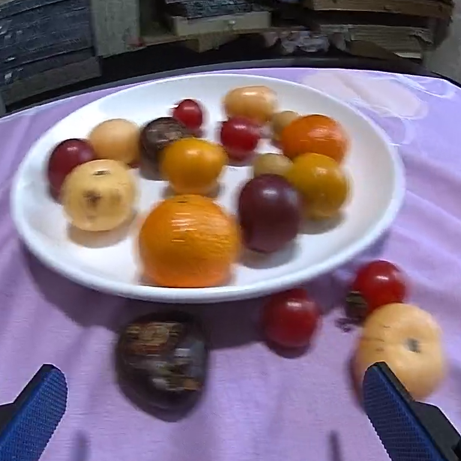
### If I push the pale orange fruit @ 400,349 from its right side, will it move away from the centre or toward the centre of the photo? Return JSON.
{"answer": "toward the centre"}

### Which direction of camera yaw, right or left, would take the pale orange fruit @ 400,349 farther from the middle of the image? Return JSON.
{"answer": "left"}

